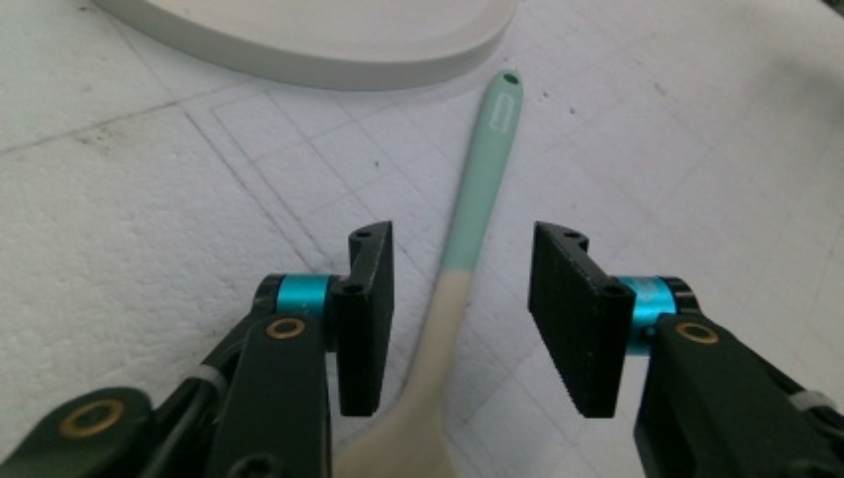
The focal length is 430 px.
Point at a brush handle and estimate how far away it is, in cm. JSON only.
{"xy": [496, 124], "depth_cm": 16.7}
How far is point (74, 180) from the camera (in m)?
0.11
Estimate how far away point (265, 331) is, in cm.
6.6
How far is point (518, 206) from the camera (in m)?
0.16
